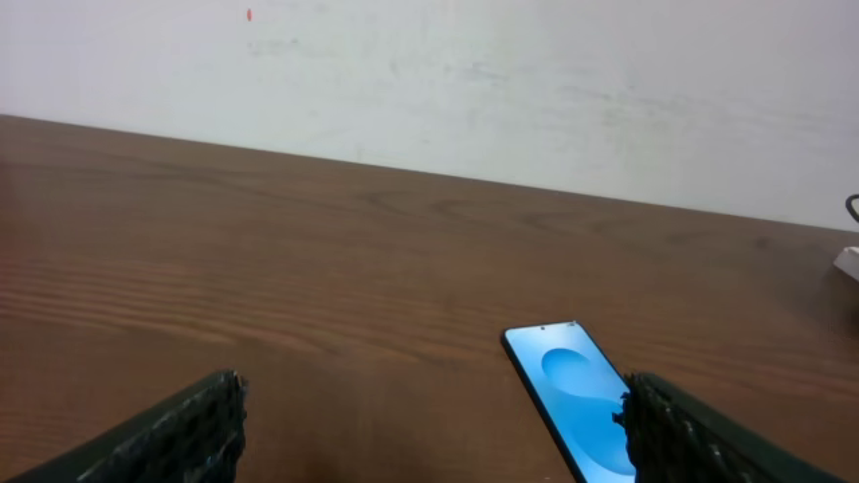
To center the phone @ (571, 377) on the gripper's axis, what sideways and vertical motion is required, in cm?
Right by 10.1 cm and down by 15.6 cm.
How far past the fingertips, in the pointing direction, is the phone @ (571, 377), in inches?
Approx. 6.7 in.
